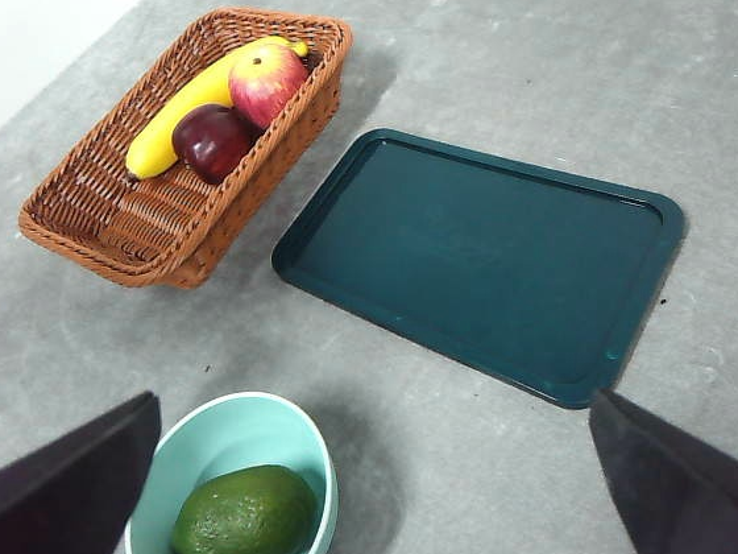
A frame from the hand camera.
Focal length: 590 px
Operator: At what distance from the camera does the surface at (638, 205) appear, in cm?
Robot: Its depth is about 40.1 cm.
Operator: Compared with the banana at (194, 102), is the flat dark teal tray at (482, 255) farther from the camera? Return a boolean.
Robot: False
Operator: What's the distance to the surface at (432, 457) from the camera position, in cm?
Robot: 35.8 cm from the camera.
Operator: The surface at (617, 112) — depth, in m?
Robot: It's about 0.457 m away.
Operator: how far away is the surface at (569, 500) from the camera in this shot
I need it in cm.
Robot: It's roughly 32.3 cm from the lens.
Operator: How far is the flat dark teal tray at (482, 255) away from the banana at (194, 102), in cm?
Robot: It comes to 31.0 cm.
